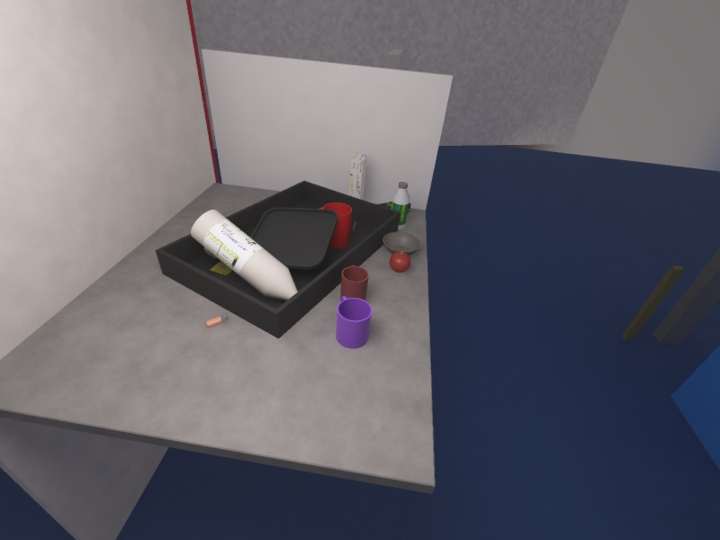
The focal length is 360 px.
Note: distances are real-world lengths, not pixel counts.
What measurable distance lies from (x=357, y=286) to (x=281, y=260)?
0.749ft

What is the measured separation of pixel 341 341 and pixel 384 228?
1.466ft

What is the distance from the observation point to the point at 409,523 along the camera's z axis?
1.236 metres

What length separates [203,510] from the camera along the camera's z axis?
1219mm

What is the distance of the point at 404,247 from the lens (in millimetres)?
1146

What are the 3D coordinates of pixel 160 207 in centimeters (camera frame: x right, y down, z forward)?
(-62.3, -19.6, 112.7)

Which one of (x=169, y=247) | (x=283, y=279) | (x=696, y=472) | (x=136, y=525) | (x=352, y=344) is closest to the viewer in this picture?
(x=352, y=344)

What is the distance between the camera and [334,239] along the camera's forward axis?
109.7 centimetres

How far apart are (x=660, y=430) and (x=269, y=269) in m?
1.863

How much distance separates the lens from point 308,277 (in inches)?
38.79

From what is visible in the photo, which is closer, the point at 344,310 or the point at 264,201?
the point at 344,310

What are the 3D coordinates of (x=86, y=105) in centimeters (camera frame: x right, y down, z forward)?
(-61.8, -37.1, 81.5)

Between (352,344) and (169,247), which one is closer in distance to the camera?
(352,344)

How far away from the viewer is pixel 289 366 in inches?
29.29

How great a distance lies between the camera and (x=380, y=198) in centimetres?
149.3

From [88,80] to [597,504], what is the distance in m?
2.037

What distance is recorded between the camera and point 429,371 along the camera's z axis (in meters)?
0.763

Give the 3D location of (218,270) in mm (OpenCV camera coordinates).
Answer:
(-385, 1, 979)

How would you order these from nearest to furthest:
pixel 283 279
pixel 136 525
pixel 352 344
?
pixel 352 344
pixel 283 279
pixel 136 525

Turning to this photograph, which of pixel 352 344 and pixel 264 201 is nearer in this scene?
pixel 352 344

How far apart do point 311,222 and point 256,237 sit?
16.2 cm

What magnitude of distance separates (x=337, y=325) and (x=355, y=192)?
2.074 ft

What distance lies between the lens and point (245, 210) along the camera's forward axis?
1.118m
